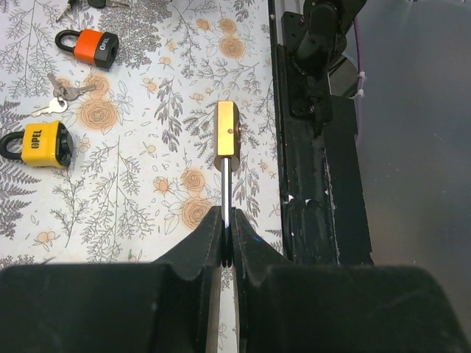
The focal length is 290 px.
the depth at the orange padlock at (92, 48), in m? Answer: Depth: 0.351m.
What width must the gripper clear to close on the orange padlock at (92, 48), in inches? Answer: It's about 1.7in across.
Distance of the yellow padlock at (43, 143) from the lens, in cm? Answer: Close to 29.6cm.
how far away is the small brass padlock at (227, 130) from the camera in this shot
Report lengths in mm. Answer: Somewhere near 127mm.
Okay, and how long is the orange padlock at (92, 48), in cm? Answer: Probably 7.5cm.
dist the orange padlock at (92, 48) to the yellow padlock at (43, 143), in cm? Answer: Close to 13.8cm.
